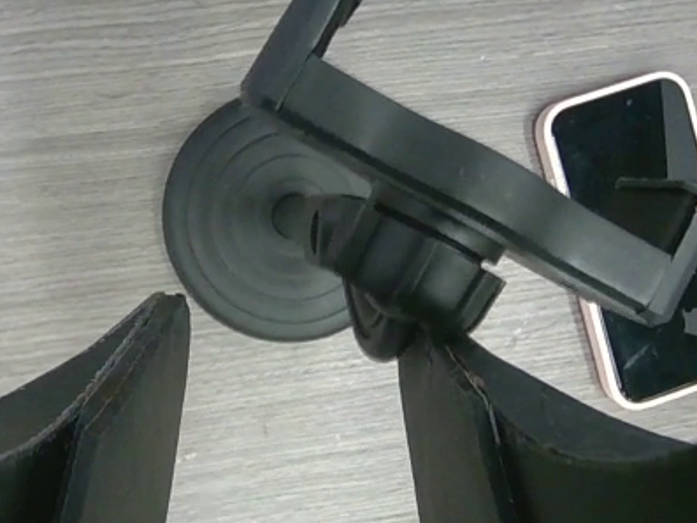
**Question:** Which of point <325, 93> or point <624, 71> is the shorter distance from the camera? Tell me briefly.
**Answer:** Point <325, 93> sits closer.

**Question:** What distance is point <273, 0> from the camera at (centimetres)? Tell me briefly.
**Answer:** Its depth is about 29.8 cm.

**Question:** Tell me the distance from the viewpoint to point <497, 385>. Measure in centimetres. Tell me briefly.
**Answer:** The depth is 9.5 cm.

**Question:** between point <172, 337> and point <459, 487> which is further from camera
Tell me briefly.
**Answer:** That would be point <172, 337>.

